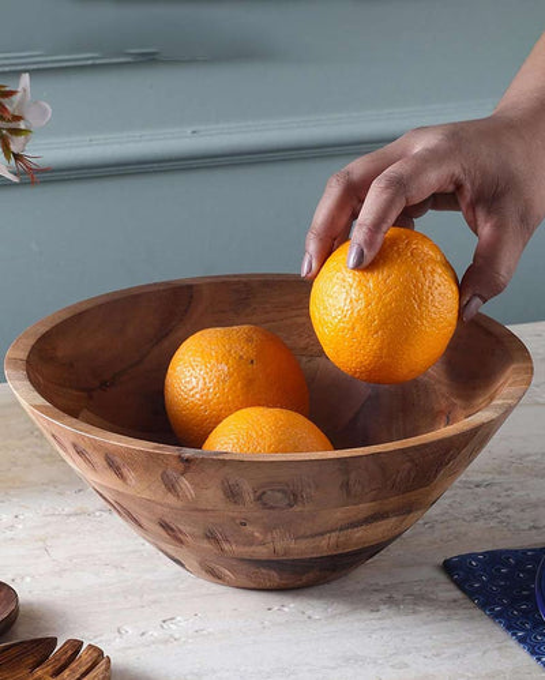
Looking at the orange at (387, 308), how wide is it? (in cm)
Answer:
7.9
Checking: how far is the wooden bowl at (259, 491) from my camera right now? (in cm)
Answer:
67.9
How far away from the viewer does the orange at (387, 308) sit? (in cm)
Answer:
76.0
I need the actual distance from the wooden bowl at (259, 491) to the orange at (387, 308), not the on-screen one. (in cm)
Answer:
13.7
